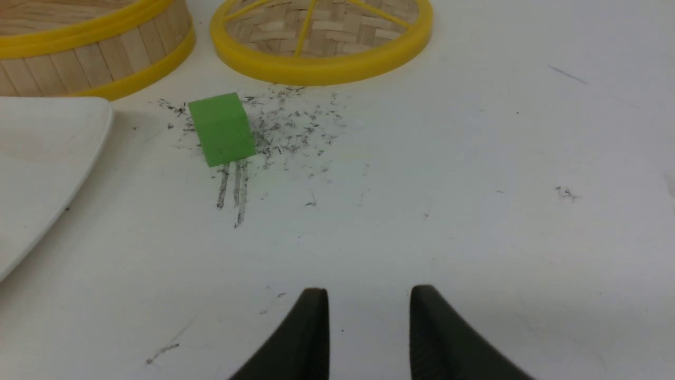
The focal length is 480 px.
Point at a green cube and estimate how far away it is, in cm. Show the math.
Position in the image: (221, 128)
Edges: (213, 97), (234, 161)
Size in pixels = √((234 - 213)² + (161 - 97)²) = 67 px
Physical size ≈ 4.7 cm
Distance = focal length · physical size / size in pixels = 480 · 4.7 / 67 = 33.7 cm
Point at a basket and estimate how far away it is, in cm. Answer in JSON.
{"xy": [94, 58], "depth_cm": 38.6}
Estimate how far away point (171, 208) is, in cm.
31.1
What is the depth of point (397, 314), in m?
0.24
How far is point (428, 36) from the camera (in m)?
0.45
